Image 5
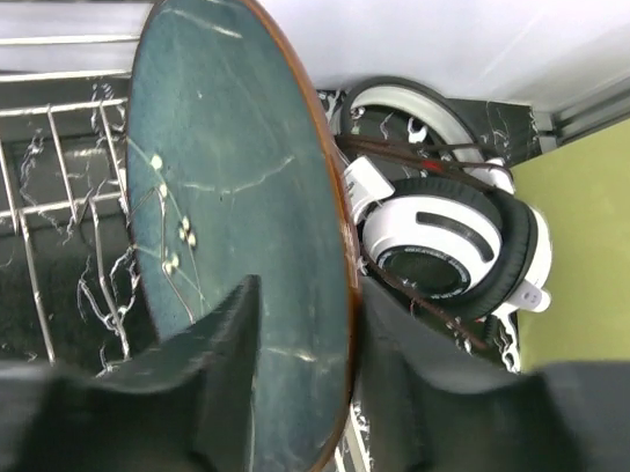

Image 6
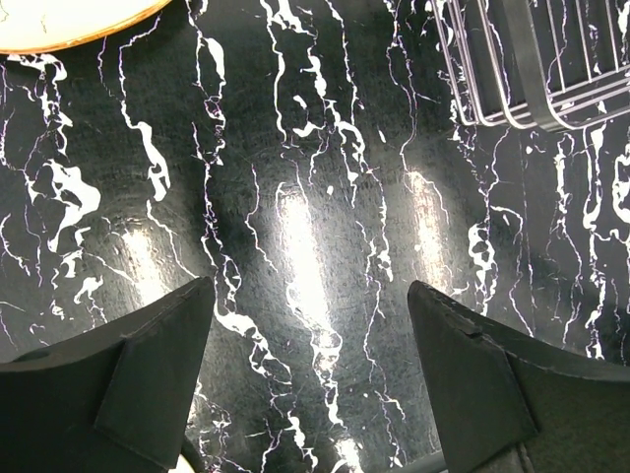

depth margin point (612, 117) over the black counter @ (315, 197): 6.7 centimeters.
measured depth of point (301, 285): 29.8 centimeters.
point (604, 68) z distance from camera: 35.0 centimeters.
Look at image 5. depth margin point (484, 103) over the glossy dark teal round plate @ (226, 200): 28.5 centimeters.
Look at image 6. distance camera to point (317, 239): 29.6 centimeters.
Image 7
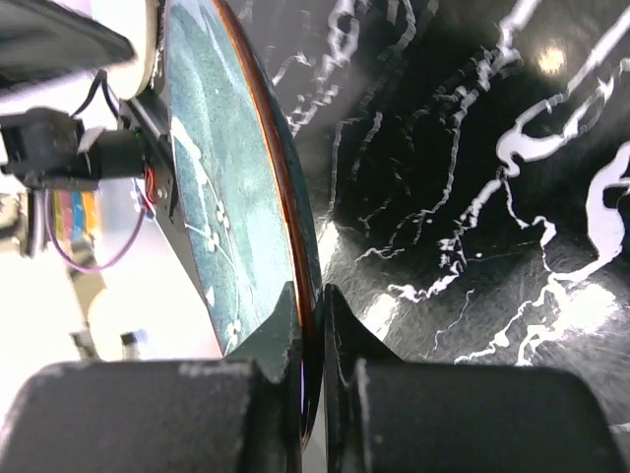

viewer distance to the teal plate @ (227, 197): 20.7 centimeters.
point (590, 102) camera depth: 14.4 centimeters.
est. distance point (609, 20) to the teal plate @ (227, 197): 17.7 centimeters.
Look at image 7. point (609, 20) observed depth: 13.6 centimeters.
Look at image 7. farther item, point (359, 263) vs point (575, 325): Point (359, 263).
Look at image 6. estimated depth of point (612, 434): 5.4 centimeters.
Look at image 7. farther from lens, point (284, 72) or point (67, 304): Point (67, 304).
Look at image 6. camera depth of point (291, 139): 28.1 centimeters.
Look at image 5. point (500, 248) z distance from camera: 31.2 centimeters.
